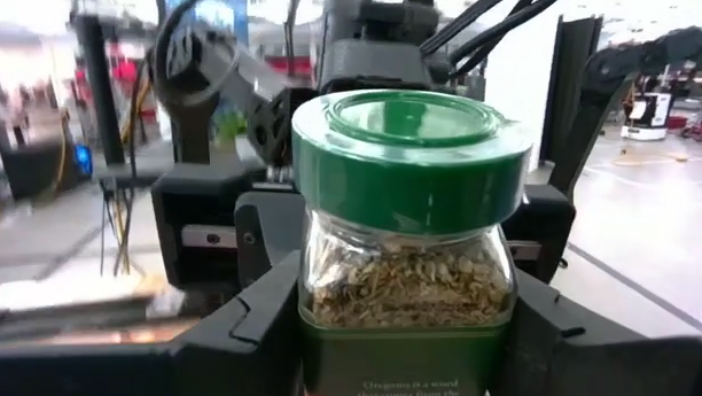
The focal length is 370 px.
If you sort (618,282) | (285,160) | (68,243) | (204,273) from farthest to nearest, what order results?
(68,243)
(618,282)
(285,160)
(204,273)

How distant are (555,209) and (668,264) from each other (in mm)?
3022

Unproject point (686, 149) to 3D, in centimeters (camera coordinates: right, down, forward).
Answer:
(469.8, -67.5, 515.6)

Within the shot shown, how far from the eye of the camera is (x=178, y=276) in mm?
172

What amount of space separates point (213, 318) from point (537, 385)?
62mm

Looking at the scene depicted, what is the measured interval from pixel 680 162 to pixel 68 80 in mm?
7660

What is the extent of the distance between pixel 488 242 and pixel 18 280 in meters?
3.376

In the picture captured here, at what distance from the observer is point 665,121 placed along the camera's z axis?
16.488 ft

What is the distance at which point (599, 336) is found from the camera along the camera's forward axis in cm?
5.9

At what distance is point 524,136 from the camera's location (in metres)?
0.064

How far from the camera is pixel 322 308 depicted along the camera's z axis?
6.6 cm

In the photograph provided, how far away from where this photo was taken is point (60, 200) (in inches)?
160.49

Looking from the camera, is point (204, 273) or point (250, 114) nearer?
point (204, 273)

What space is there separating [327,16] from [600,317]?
8.13 inches

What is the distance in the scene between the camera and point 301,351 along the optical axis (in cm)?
8.5

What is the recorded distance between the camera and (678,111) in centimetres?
497.6

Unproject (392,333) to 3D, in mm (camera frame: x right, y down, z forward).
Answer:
(7, 24, 66)

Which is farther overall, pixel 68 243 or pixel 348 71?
pixel 68 243

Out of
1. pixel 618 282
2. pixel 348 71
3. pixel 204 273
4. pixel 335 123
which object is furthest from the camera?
pixel 618 282

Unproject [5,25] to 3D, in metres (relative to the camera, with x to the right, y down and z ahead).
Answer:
(-3.539, -1.760, 3.777)

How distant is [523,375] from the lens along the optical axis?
0.074 meters

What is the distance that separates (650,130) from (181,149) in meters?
6.426
